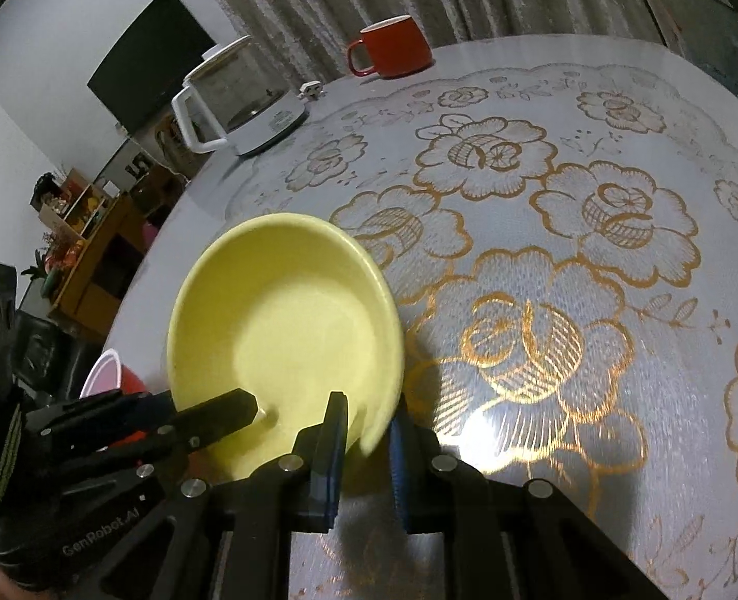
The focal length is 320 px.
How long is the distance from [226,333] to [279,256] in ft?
0.168

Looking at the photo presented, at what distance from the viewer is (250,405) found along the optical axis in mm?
137

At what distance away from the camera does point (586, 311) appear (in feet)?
0.408

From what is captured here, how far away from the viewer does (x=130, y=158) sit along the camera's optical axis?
5.874ft

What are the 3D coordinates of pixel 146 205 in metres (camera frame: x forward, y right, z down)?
(2.056, -1.811, -0.805)

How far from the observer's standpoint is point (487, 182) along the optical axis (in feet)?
0.638

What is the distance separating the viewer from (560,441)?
102mm

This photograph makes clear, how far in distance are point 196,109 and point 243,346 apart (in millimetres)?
380

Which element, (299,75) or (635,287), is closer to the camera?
(635,287)

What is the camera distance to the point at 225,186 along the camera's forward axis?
39.8 centimetres

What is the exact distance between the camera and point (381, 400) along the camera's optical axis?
0.330ft

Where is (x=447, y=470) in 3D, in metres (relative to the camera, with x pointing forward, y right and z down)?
(0.072, 0.020, 0.044)

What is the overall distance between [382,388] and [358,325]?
0.041 metres

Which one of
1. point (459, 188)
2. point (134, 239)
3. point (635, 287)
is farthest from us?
point (134, 239)

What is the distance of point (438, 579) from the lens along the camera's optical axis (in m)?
0.088

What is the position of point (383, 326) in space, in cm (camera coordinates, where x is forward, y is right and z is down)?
(10.8, 0.5, 0.9)

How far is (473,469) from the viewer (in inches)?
2.88

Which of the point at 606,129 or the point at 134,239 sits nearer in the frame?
the point at 606,129

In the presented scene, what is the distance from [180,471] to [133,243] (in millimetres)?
2944

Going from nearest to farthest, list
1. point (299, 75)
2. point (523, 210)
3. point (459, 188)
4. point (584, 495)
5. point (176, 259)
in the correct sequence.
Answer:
point (584, 495), point (523, 210), point (459, 188), point (176, 259), point (299, 75)

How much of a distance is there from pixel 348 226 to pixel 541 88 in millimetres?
257

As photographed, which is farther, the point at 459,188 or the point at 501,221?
the point at 459,188

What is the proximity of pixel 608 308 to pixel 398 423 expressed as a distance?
113mm
